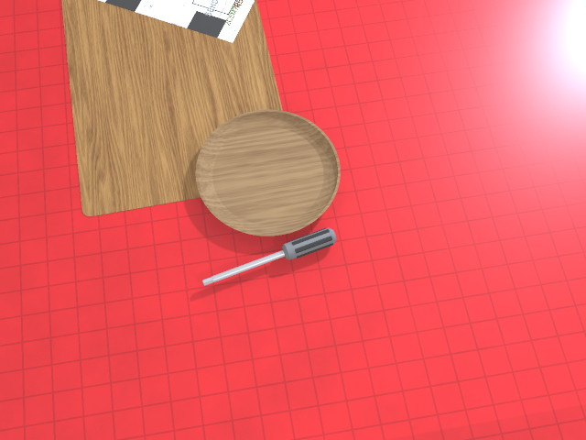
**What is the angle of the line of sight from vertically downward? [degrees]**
26 degrees

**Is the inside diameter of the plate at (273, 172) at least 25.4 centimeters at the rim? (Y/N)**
N

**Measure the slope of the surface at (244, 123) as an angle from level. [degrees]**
28 degrees

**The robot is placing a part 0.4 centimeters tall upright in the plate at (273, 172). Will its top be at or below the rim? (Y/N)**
Y

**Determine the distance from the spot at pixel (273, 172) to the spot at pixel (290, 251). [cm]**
9.7 centimeters

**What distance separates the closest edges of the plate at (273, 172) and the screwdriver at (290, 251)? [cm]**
0.7 centimeters

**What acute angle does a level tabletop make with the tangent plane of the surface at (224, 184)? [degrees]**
0 degrees

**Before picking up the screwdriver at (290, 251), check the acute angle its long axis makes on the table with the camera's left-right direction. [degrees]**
22 degrees

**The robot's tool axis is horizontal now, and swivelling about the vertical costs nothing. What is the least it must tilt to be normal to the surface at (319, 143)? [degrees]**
63 degrees

